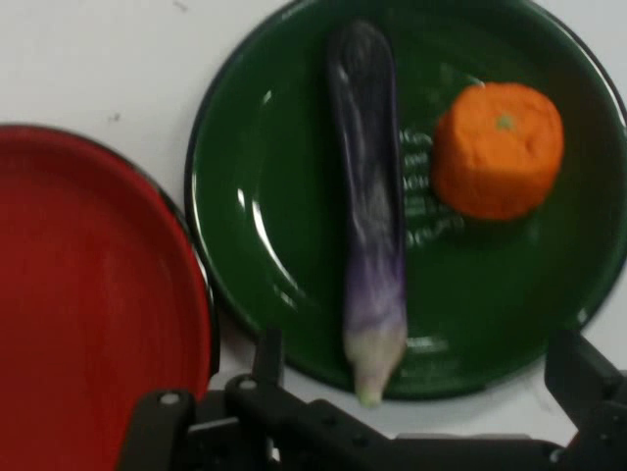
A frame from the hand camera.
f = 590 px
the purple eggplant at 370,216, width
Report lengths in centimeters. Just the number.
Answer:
2.7
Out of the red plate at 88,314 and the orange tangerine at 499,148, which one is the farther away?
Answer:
red plate
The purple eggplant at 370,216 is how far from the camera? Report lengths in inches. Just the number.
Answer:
11.3
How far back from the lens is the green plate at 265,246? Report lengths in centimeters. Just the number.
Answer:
31.6
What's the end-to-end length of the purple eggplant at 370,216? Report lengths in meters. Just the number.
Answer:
0.193
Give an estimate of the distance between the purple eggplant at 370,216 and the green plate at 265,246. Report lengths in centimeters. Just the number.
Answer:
6.3
